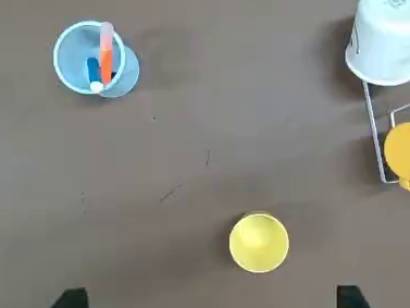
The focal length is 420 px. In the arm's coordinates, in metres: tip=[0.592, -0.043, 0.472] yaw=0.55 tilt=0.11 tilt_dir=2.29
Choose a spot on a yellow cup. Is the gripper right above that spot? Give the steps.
Yellow cup: pixel (260, 242)
Spot straight below the gripper: (240, 175)
Error right in the image ≈ 0.026 m
Error up in the image ≈ -0.089 m
Image right, in the arm's axes = (cos(yaw), sin(yaw)) = (cos(0.55), sin(0.55)) = (0.853, 0.523)
Image up, in the arm's axes = (-sin(yaw), cos(yaw)) = (-0.523, 0.853)
Move = error right × image right + error up × image up = 0.026 × (0.853, 0.523) + (-0.089) × (-0.523, 0.853) = (0.069, -0.062) m
Target = tip + move = (0.592, -0.043) + (0.069, -0.062) = (0.661, -0.105) m
Distance to move = √(0.069² + (-0.062)²) = 0.093 m
Lined up (within 0.02 m)? 0.093 ≥ 0.02, so no
